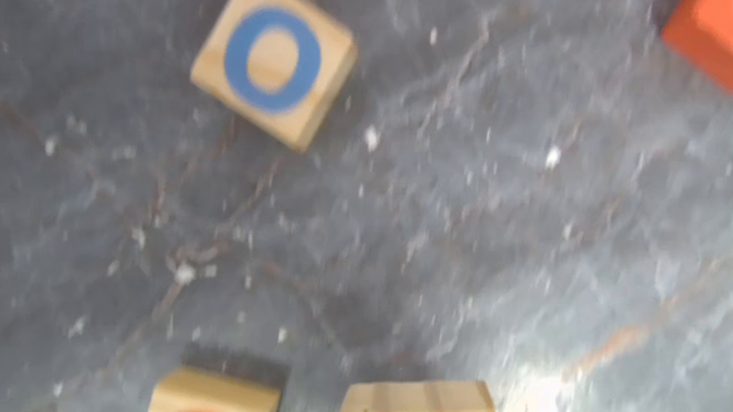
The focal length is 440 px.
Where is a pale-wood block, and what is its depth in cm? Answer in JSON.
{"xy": [277, 56], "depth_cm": 10.9}
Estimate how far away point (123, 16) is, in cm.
12.0
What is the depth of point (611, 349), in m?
0.135
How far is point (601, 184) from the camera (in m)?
0.131
